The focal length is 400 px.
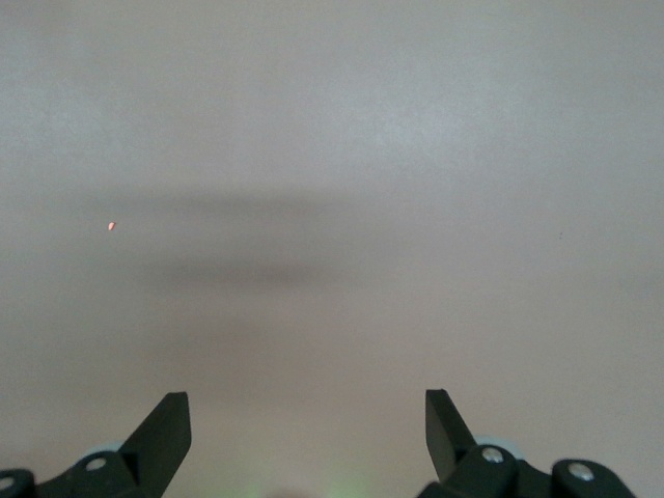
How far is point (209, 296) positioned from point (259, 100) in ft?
0.97

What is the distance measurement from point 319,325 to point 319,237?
137 millimetres

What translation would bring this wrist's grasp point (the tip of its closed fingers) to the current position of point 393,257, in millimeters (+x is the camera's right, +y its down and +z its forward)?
(97, -49, 424)

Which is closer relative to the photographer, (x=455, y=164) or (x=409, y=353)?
(x=455, y=164)

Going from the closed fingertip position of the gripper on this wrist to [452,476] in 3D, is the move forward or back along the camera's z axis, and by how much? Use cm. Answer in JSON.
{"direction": "back", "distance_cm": 6.4}

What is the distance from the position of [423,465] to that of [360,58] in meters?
0.64

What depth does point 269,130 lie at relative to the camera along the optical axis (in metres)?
0.55

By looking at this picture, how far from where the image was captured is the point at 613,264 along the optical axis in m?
0.58

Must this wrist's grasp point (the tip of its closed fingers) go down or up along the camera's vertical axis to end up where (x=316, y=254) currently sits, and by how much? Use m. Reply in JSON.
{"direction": "up", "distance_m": 0.054}

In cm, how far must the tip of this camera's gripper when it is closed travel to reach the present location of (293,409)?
52.6

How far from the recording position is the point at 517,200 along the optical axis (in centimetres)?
56.4

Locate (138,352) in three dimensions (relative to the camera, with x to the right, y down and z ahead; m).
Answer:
(-0.311, 0.161, 0.632)

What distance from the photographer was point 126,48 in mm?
532

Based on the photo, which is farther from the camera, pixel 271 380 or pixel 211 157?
pixel 271 380

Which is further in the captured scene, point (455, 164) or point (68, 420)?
point (68, 420)

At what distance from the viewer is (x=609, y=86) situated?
52.6 cm

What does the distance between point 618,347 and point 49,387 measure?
908 millimetres

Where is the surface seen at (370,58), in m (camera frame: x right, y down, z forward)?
(0.048, -0.253, 0.527)

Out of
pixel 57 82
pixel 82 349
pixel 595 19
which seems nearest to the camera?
pixel 595 19

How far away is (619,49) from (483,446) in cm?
61.0

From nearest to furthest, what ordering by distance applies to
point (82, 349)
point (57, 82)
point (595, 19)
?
point (595, 19), point (57, 82), point (82, 349)

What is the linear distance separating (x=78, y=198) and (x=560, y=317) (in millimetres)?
737

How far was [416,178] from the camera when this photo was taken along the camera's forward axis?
22.10 inches

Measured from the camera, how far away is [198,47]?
52.9cm

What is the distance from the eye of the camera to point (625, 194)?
0.56 metres

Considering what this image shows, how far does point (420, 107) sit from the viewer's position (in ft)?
1.77

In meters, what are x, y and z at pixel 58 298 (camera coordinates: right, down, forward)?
(-0.428, 0.074, 0.617)
